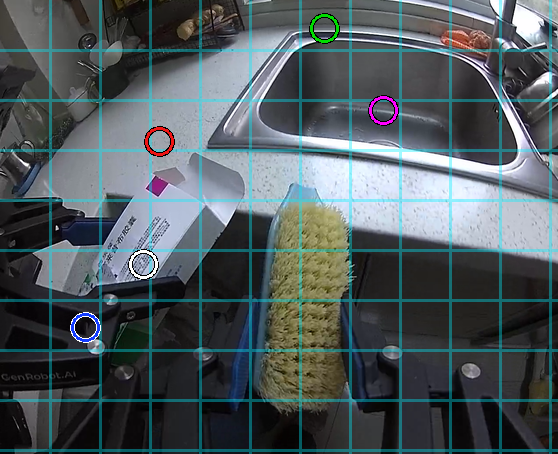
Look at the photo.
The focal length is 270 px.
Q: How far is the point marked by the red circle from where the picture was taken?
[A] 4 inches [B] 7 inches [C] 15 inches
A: C
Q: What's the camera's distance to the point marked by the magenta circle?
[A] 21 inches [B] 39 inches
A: A
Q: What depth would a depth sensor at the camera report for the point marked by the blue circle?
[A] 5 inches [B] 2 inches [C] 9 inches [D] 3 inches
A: D
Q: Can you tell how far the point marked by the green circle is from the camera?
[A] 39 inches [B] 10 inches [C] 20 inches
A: C
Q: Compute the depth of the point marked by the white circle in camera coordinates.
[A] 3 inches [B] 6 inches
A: B
